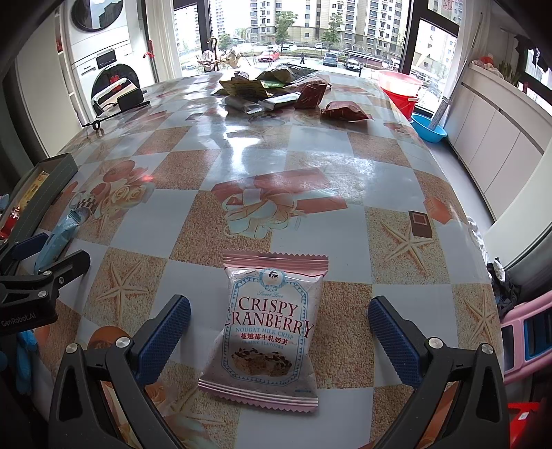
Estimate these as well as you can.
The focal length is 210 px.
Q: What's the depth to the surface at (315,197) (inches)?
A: I'd say 6.2 inches.
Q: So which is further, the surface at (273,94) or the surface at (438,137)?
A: That's the surface at (438,137).
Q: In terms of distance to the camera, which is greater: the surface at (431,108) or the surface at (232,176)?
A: The surface at (431,108) is deeper.
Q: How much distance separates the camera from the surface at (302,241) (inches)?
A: Its depth is about 5.3 inches.
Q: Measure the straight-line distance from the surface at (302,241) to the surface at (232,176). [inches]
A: Just about 3.3 inches.
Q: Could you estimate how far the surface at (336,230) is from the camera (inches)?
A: Depth: 5.5 inches.
